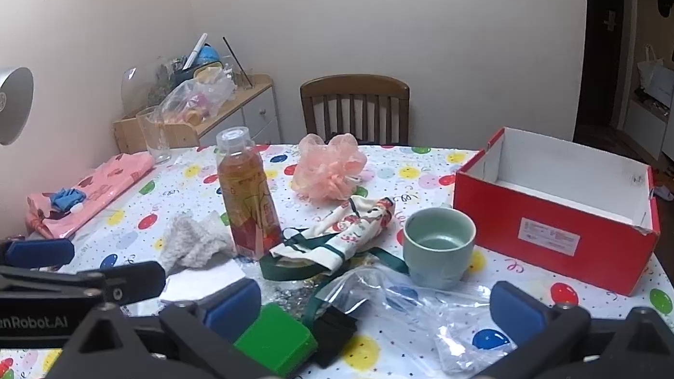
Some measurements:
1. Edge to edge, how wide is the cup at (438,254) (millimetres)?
approximately 81 millimetres
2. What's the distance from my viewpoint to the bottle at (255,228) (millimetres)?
approximately 466 millimetres
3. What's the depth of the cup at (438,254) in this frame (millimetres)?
approximately 386 millimetres
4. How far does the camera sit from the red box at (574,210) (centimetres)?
approximately 37.6 centimetres
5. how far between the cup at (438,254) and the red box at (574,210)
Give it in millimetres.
approximately 171 millimetres
